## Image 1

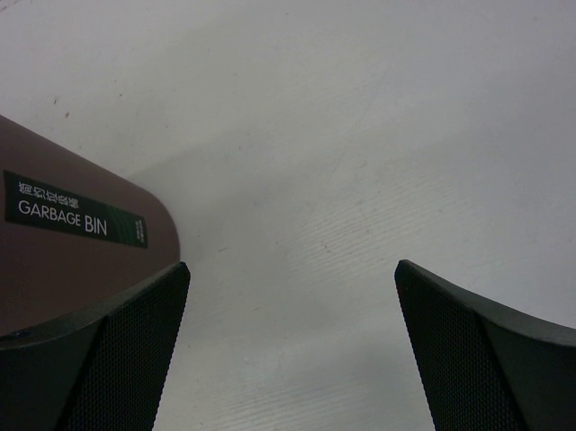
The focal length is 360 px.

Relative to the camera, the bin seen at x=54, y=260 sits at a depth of 191 mm.
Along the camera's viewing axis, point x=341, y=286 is 303 mm out.
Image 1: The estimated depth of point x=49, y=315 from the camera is 193 mm.
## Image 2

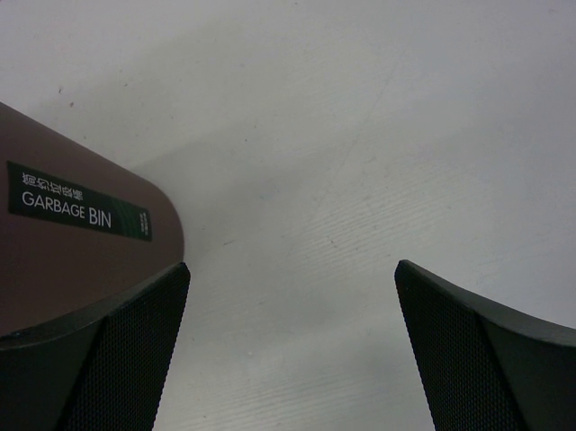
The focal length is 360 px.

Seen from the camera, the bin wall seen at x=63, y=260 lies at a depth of 192 mm.
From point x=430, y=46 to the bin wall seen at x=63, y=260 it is 329 mm.
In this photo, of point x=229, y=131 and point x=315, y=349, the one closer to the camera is point x=315, y=349.
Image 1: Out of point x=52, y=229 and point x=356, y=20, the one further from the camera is point x=356, y=20.
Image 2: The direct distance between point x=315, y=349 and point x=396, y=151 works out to 183 mm.
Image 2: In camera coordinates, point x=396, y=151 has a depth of 307 mm.
